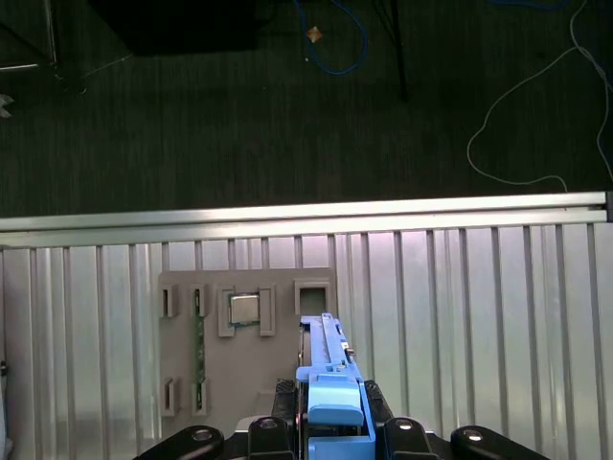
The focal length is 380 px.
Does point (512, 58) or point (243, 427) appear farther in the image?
point (512, 58)

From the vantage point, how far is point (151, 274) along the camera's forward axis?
448 mm

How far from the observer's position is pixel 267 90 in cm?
129.2

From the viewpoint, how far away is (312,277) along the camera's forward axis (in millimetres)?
442

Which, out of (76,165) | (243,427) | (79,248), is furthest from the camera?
(76,165)

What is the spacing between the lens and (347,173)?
1288mm

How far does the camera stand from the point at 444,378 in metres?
0.449

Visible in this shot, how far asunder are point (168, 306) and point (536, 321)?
1.425ft

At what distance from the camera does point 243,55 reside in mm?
1295

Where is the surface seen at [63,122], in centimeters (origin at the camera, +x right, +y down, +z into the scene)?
(-82.5, -38.0, 127.3)

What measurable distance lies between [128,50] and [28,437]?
124.5 cm

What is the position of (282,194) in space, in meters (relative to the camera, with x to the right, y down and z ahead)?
(-0.083, -0.135, 1.280)

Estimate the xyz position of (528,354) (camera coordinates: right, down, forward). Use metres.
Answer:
(0.267, 0.144, 0.452)

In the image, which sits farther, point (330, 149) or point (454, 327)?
point (330, 149)

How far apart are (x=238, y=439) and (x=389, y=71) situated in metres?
1.385

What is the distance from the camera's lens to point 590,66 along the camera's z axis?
1.327 m

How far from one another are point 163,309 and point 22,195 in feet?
3.865

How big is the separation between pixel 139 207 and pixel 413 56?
107.3 cm

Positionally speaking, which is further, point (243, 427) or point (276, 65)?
point (276, 65)

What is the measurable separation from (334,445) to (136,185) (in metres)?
1.316

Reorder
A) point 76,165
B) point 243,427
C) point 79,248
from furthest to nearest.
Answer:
point 76,165, point 79,248, point 243,427

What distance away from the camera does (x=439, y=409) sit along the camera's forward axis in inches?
17.65

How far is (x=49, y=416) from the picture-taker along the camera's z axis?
1.453 ft
